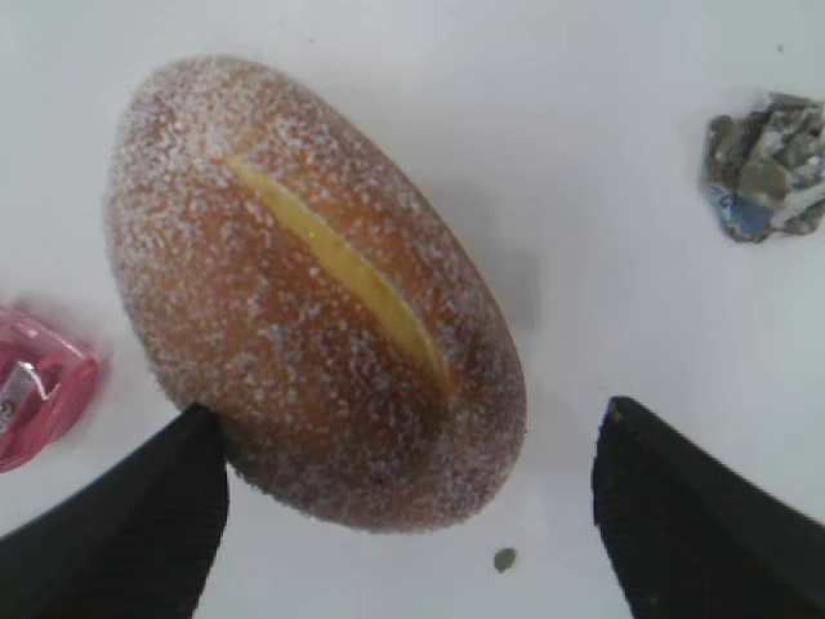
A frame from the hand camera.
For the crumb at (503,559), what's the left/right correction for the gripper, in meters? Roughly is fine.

0.03 m to the right

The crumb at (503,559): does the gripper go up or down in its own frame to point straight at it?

Down

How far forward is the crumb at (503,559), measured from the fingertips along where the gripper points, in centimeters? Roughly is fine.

Approx. 3 cm

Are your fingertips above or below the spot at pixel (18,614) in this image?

Above

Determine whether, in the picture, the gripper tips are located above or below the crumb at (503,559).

Above

